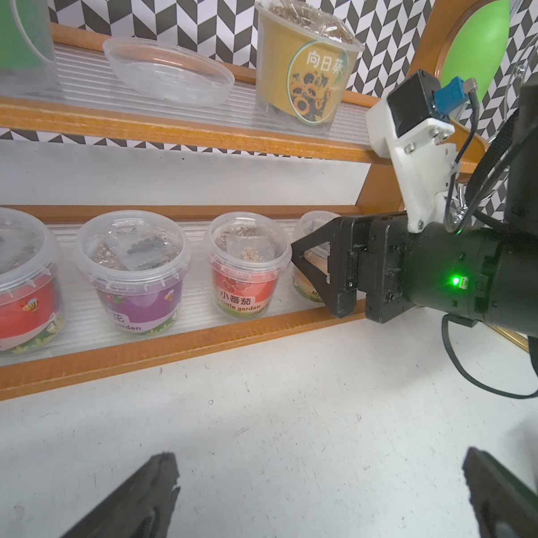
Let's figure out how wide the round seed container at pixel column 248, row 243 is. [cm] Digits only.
6.2
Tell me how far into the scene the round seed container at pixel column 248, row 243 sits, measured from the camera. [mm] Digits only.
251
